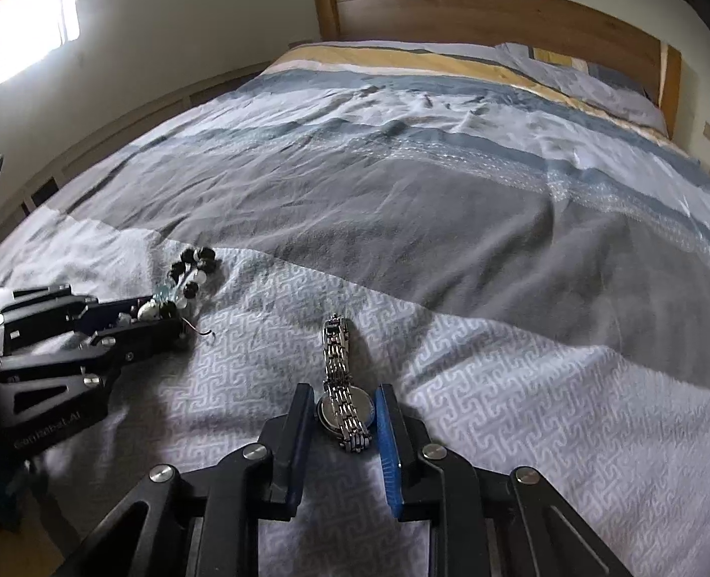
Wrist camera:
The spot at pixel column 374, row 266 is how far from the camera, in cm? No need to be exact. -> 16 centimeters.
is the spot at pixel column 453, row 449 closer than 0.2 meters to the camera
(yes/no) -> Yes
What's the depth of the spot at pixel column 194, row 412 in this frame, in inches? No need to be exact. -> Roughly 4 inches from the viewpoint.
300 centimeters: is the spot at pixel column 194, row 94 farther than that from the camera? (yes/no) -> No
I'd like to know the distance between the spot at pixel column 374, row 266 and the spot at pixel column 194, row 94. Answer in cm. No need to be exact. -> The distance is about 168 centimeters.
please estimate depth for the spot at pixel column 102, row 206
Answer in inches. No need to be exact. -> Somewhere near 11 inches.
